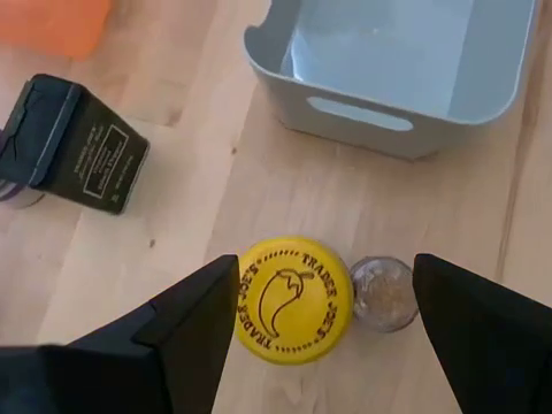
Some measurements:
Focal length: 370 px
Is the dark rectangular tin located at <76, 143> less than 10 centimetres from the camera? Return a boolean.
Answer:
False
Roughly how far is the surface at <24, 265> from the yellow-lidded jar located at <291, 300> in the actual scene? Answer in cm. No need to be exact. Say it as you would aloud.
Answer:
Twenty-one centimetres
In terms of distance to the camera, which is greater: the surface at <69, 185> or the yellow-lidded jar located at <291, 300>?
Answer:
The surface at <69, 185>
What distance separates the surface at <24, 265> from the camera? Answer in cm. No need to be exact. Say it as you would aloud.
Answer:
Twenty-six centimetres
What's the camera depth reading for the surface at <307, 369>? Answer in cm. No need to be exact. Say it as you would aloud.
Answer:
Twenty-three centimetres
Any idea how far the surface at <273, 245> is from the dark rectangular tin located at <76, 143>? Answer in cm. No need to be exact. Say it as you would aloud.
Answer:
Twelve centimetres
